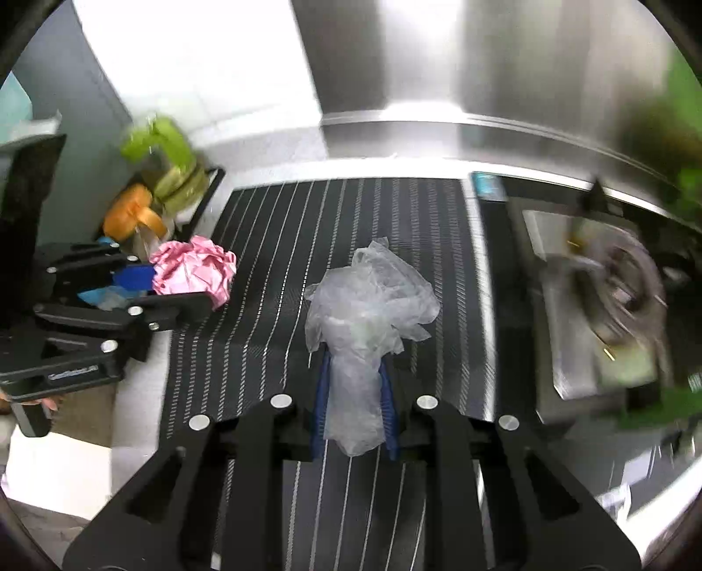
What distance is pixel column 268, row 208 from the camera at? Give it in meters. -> 0.307 meters
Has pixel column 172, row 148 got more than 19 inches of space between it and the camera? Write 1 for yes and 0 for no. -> 0
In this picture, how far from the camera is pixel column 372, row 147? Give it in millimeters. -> 307 millimeters
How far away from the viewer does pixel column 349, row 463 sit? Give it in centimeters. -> 17.2 centimeters
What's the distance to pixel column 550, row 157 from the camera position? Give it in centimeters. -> 25.1 centimeters
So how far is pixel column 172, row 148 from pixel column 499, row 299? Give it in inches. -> 15.9 inches
